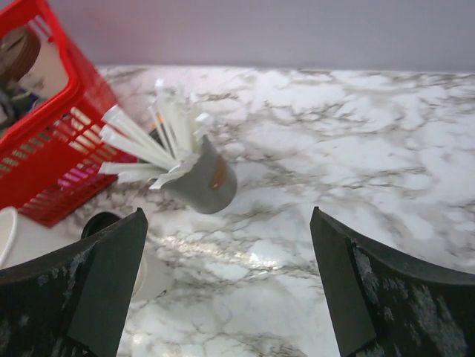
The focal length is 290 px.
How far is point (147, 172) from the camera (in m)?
0.380
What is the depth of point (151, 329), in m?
0.487
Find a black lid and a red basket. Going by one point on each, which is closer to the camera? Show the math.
Black lid: pixel (102, 219), depth ≈ 57.0 cm
Red basket: pixel (53, 152), depth ≈ 46.9 cm
Comparison: 46.9 < 57.0
Answer: red basket
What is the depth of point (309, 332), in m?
0.419
